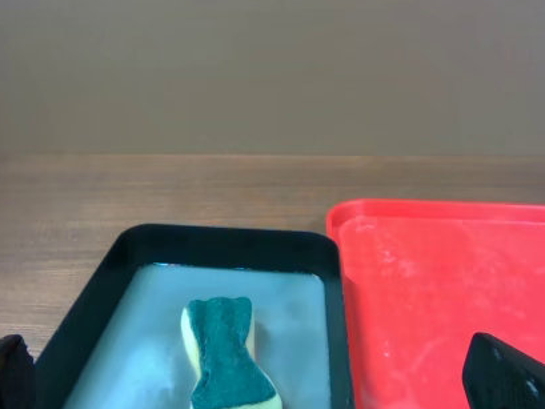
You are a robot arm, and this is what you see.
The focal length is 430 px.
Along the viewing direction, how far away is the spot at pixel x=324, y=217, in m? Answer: Roughly 0.482 m.
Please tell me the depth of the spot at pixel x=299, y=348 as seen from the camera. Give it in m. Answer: Roughly 0.313 m.
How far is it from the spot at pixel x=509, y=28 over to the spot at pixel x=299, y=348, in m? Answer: Roughly 0.478 m.
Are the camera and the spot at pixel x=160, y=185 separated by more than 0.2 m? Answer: Yep.
